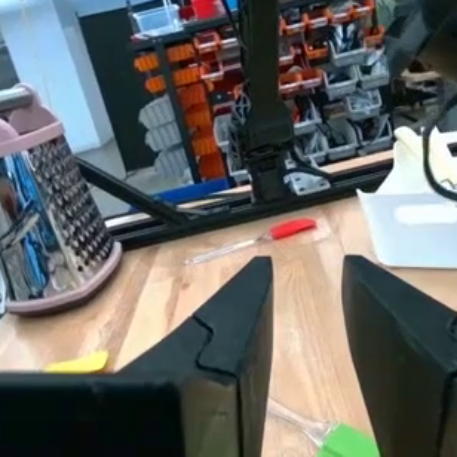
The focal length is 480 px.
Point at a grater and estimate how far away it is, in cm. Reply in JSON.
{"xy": [57, 248], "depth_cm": 54.8}
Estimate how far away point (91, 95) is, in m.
5.034
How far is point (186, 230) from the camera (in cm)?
69.0
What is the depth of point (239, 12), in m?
0.517
